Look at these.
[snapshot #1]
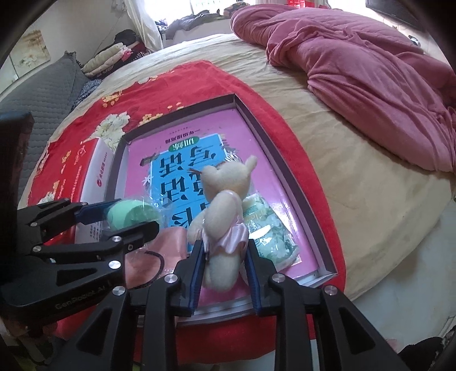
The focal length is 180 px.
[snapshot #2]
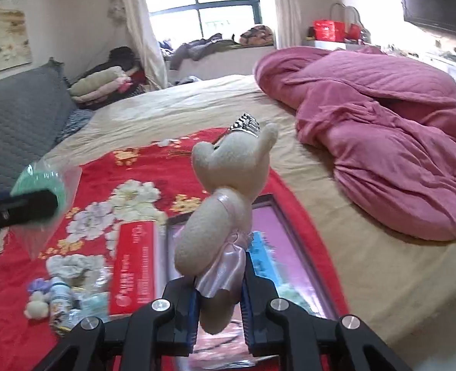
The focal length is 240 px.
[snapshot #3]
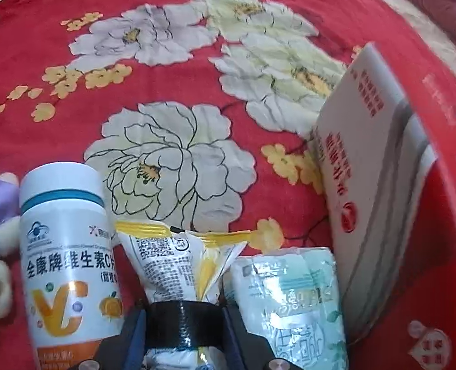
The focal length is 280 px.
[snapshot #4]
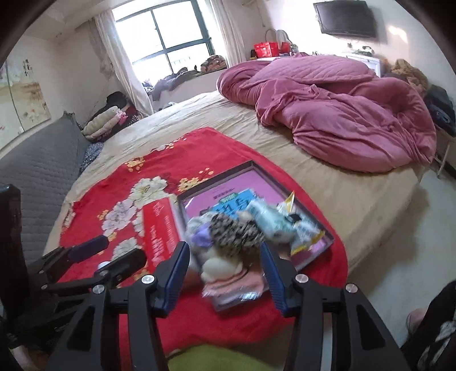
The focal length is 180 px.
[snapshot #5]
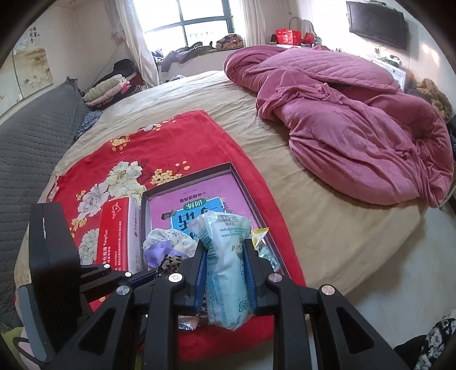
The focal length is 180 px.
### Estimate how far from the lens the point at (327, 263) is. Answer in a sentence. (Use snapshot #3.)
The point at (327, 263) lies at roughly 12.3 cm from the camera.

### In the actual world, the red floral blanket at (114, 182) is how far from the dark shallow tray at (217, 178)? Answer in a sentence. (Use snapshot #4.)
The red floral blanket at (114, 182) and the dark shallow tray at (217, 178) are 51.2 cm apart.

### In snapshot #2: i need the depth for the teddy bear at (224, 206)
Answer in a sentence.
The distance from the camera to the teddy bear at (224, 206) is 9.9 cm.

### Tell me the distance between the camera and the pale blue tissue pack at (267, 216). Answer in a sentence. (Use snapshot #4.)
The pale blue tissue pack at (267, 216) has a depth from the camera of 24.7 cm.

